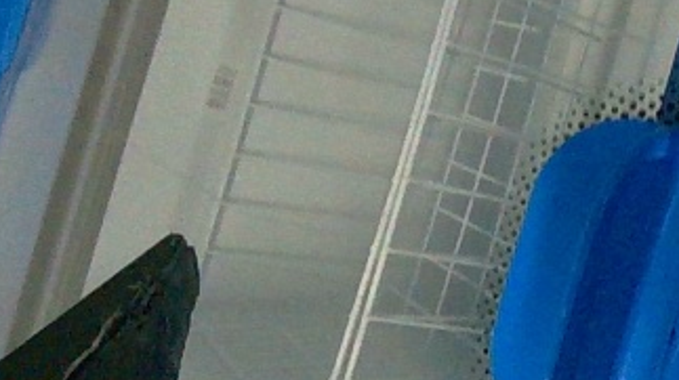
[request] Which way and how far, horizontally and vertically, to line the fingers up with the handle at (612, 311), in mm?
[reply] Right by 24mm / down by 56mm.
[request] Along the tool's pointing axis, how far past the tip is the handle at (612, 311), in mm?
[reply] 49mm.
